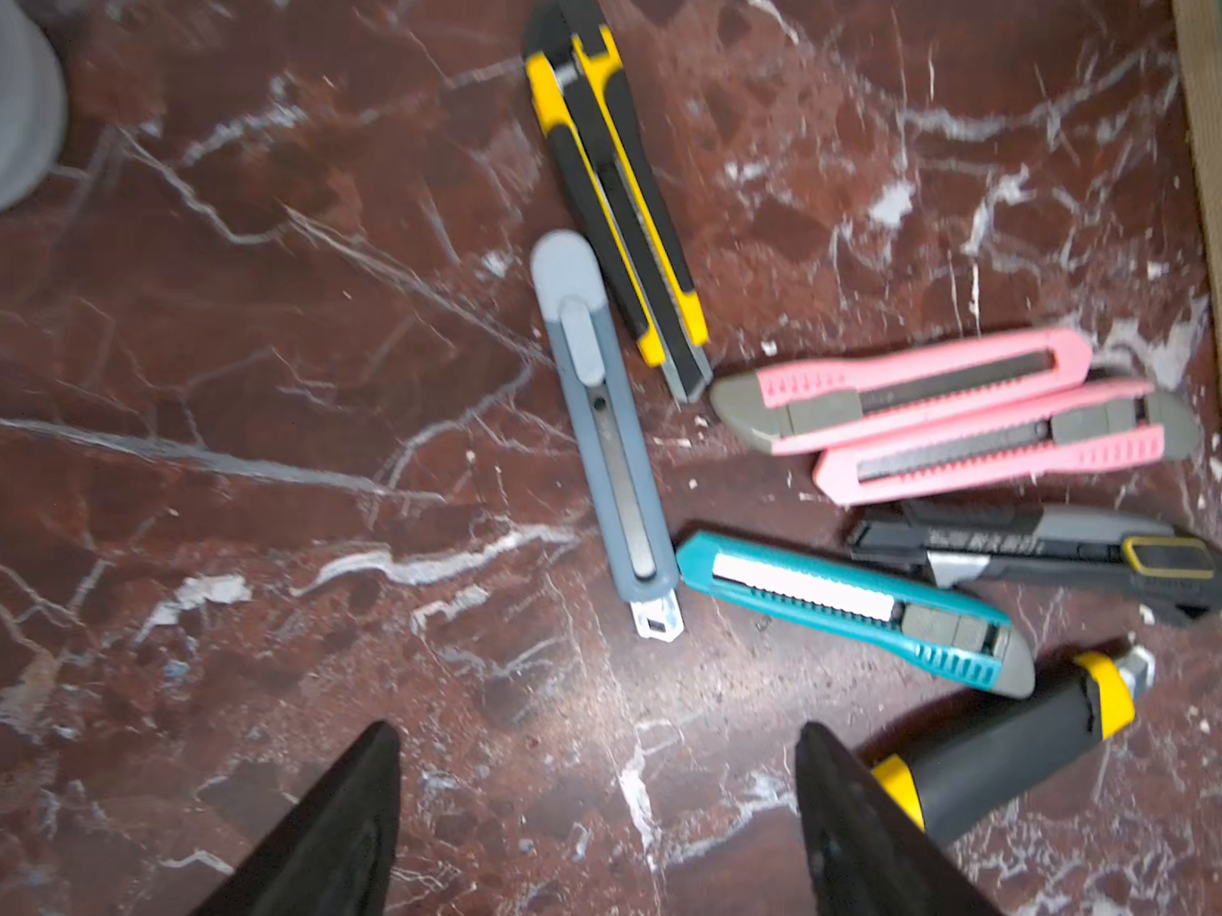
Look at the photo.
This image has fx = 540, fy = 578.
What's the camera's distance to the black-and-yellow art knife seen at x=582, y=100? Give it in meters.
0.214 meters
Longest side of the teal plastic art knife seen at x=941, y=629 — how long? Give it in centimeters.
15.6 centimeters
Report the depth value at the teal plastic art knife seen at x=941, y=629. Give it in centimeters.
22.7 centimeters
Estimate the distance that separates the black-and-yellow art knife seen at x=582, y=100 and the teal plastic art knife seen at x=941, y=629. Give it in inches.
9.9 inches
